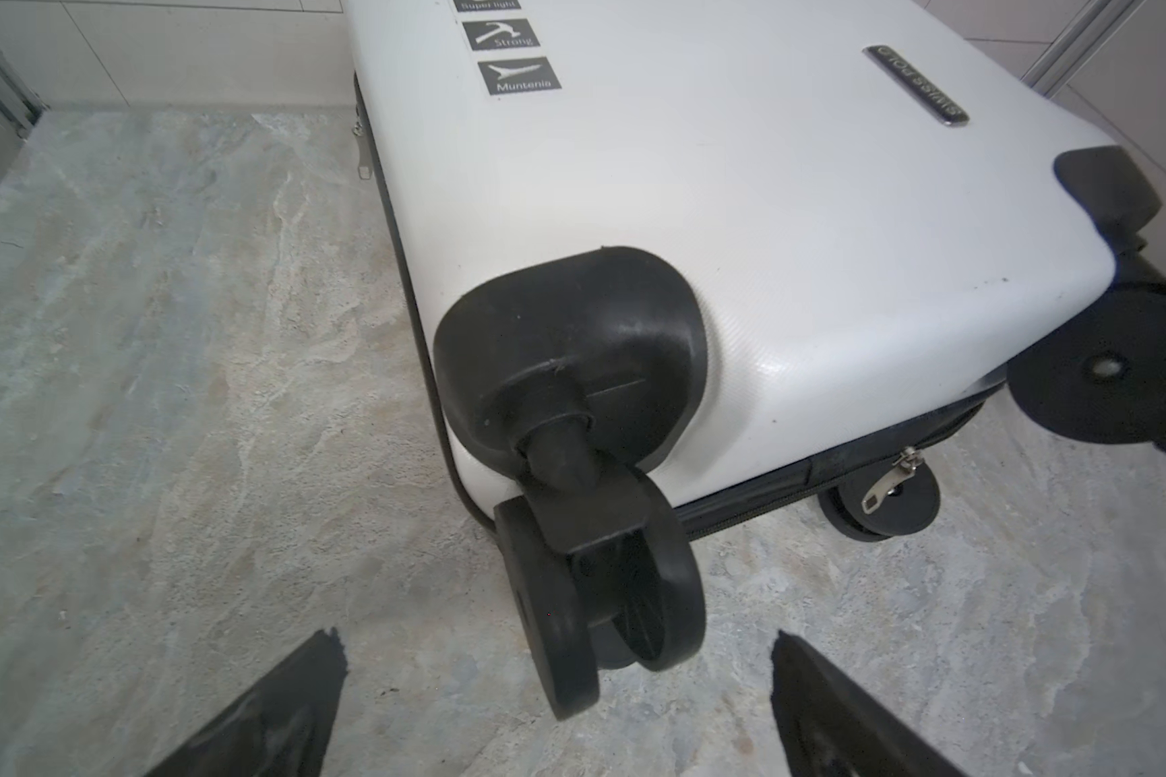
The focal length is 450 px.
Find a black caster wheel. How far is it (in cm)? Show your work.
Location: (905, 511)
Opposite edges: (824, 513), (938, 488)
Size in pixels = sqrt((938 - 824)**2 + (513 - 488)**2) = 117 px
Actual size ~ 7.8 cm
Distance from the camera = focal length * actual size / size in pixels = 450 * 7.8 / 117 = 30.0 cm
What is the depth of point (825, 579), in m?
0.310
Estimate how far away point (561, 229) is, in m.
0.138
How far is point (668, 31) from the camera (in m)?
0.199
